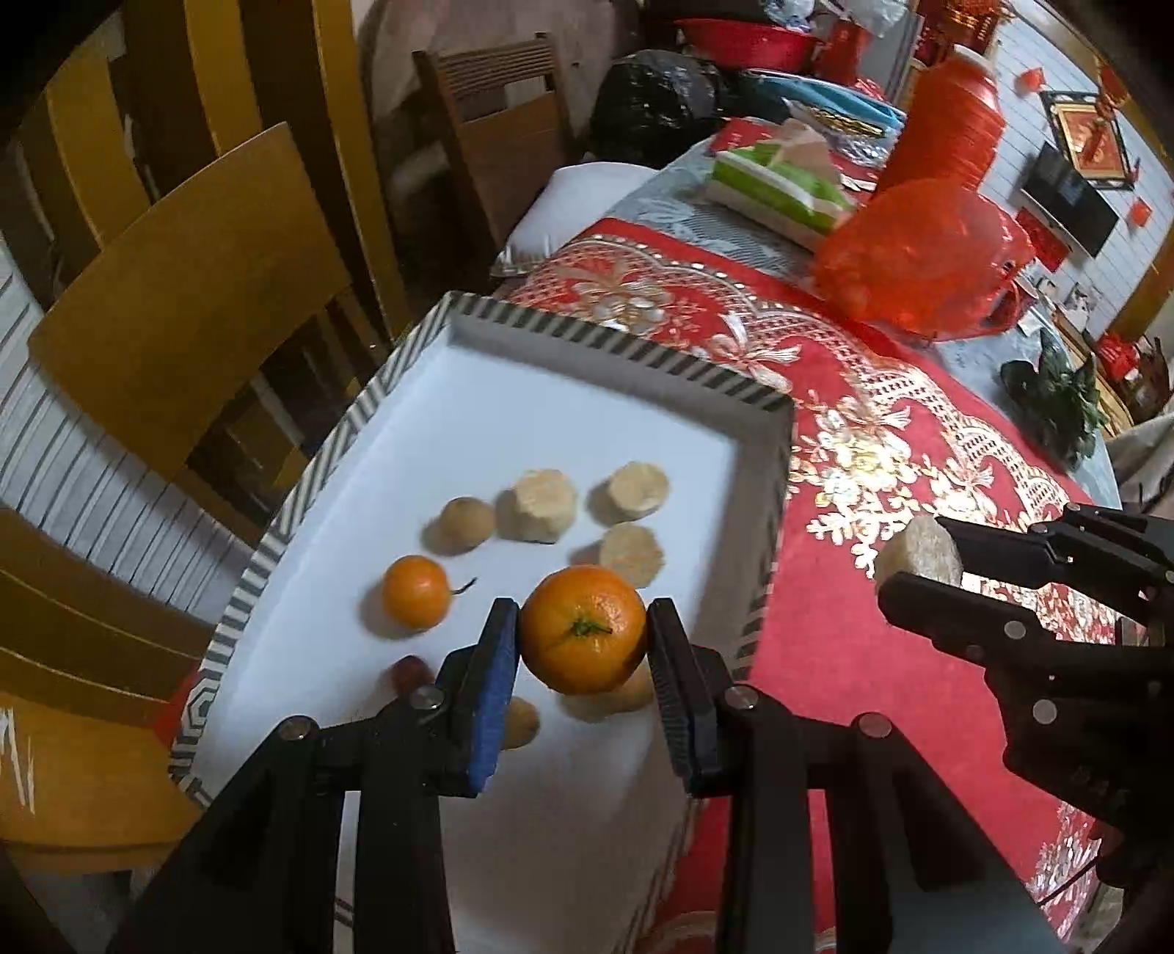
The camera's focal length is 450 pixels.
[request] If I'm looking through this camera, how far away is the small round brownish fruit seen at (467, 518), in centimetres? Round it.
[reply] 21
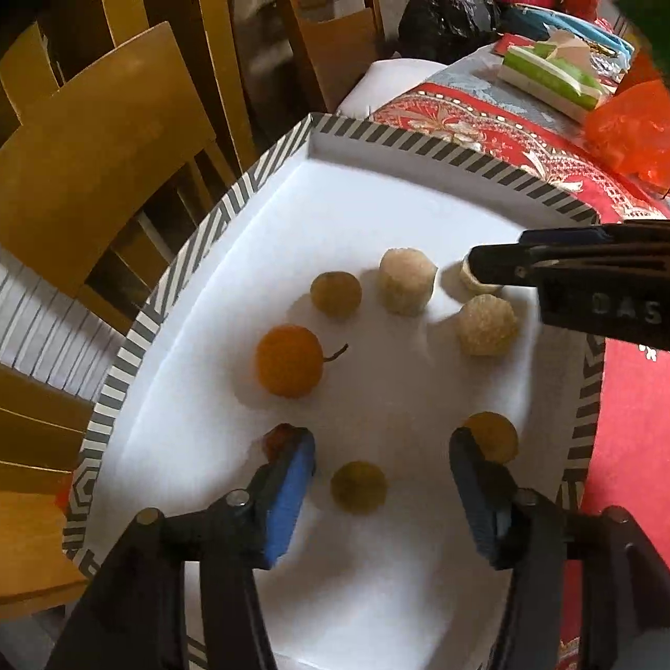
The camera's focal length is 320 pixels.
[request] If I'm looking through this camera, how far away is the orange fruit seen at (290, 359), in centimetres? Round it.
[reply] 13
